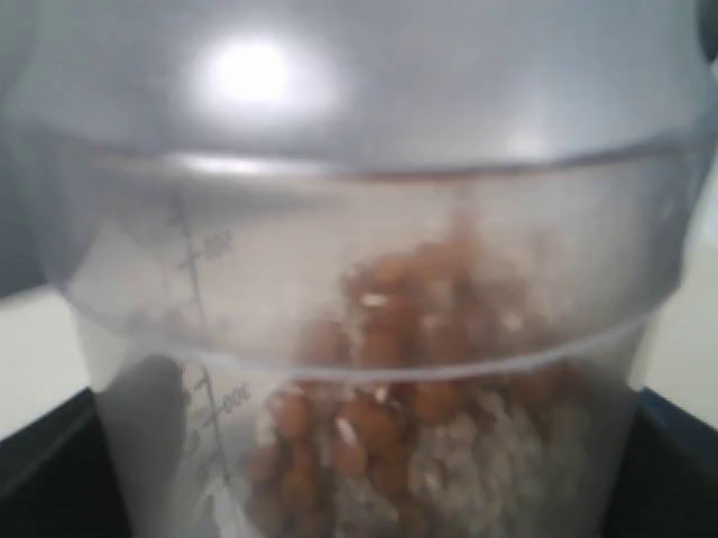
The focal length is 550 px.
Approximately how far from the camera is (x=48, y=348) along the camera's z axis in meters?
0.506

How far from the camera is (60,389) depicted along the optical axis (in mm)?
461

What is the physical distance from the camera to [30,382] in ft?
1.527

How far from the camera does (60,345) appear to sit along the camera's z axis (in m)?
0.508

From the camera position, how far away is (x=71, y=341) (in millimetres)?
516

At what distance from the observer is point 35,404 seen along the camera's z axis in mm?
445

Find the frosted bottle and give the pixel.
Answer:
(370, 281)

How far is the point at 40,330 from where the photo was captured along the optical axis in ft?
1.730
